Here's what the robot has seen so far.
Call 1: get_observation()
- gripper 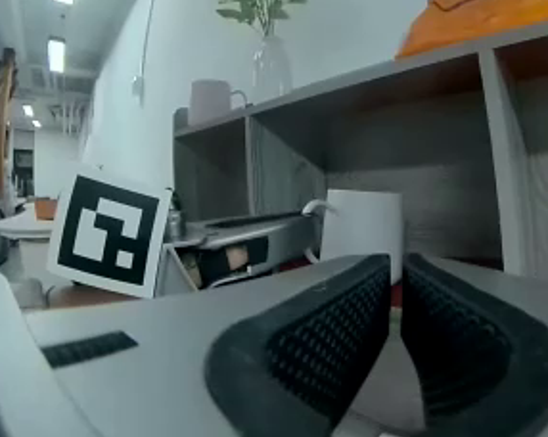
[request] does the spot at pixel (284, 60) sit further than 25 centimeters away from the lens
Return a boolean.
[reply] True
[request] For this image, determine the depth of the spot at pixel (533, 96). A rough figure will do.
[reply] 19 centimeters.
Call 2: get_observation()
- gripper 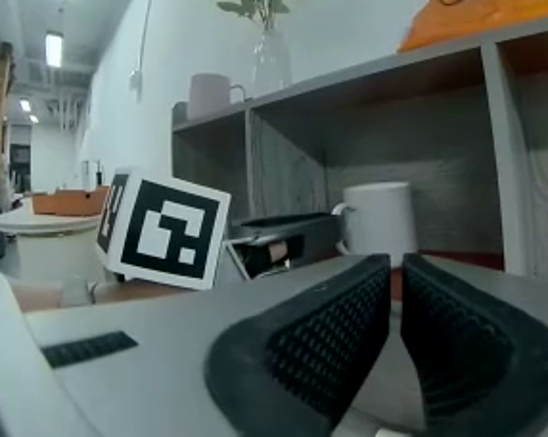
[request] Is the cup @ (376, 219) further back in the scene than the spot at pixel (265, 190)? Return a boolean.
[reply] False
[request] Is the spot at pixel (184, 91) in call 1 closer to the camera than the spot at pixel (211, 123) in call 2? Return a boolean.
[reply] False
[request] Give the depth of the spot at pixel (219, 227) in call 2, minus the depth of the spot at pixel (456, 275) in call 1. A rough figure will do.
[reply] 13 centimeters.
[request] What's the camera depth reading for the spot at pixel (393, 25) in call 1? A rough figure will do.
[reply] 32 centimeters.
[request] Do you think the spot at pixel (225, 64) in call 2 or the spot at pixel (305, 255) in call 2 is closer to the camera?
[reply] The spot at pixel (305, 255) in call 2.
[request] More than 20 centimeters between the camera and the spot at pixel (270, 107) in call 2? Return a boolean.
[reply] True
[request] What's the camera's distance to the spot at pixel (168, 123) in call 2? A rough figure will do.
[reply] 111 centimeters.
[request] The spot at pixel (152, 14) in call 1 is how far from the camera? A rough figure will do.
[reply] 141 centimeters.
